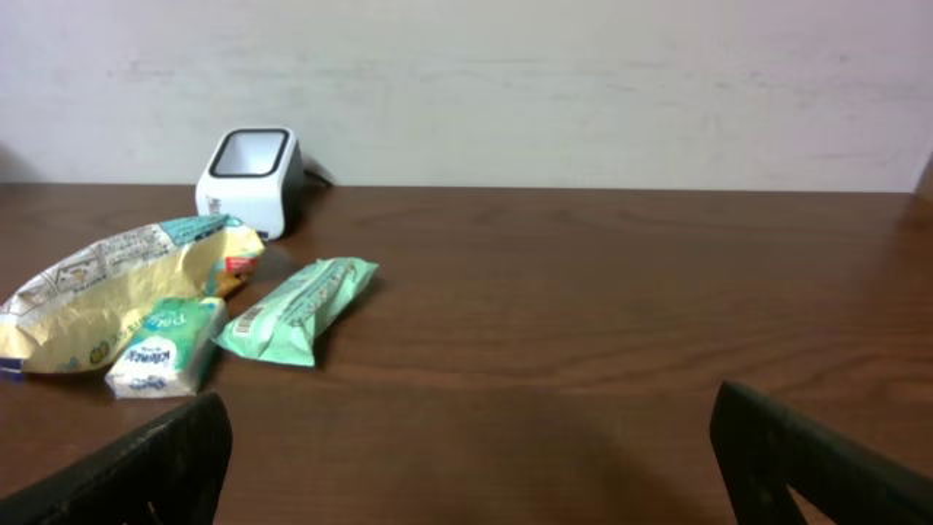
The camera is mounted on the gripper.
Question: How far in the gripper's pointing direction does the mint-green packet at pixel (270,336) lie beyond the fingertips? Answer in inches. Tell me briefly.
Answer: 8.0 inches forward.

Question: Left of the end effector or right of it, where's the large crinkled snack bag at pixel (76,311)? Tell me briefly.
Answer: Left, I think.

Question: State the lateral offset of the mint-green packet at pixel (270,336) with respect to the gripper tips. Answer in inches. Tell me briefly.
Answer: My estimate is 5.3 inches to the left.

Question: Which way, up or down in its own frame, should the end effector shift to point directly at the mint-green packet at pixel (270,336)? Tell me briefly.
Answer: It's down in the gripper's frame.

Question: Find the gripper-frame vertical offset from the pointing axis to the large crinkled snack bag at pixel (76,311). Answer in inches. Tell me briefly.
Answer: It's 3.4 inches down.

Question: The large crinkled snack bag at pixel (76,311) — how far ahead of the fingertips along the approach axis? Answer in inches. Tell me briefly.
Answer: Approximately 7.6 inches.

